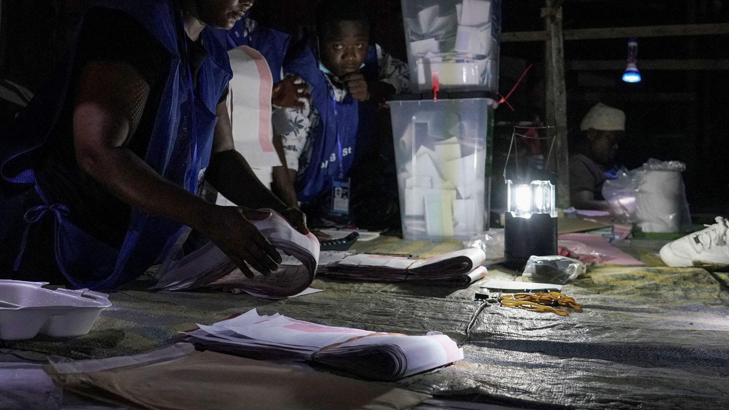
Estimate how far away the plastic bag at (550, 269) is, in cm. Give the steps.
Edge pixels: (524, 266), (585, 271)
Physical size ≈ 20.6 cm
Apparent size = √((585 − 524)² + (271 − 266)²) = 61 px
Focal length ≈ 740 px
Distance from the camera = focal length × physical size / apparent size = 740 × 20.6 / 61 = 249.9 cm
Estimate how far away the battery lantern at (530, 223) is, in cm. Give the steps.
Edge pixels: (521, 183), (521, 267)
Physical size ≈ 32.5 cm
Apparent size = 267 − 183 = 84 px
Distance from the camera = focal length × physical size / apparent size = 740 × 32.5 / 84 = 286.3 cm
